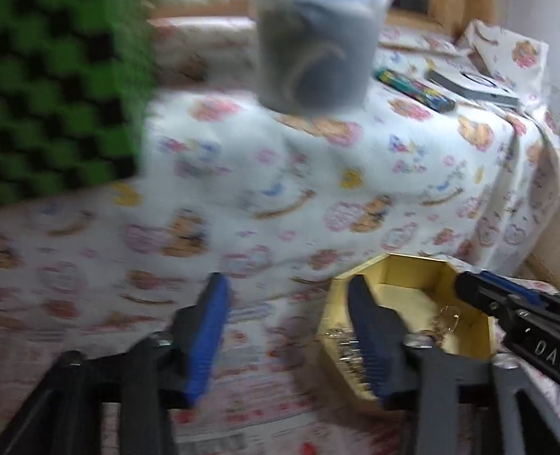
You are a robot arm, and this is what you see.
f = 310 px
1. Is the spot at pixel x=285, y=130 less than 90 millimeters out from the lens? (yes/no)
No.
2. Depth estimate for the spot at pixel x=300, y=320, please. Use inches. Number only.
9.3
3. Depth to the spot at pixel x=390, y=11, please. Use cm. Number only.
27.1
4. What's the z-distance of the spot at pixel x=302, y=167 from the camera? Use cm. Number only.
17.5
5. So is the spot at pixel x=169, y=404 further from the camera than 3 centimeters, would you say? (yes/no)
Yes.
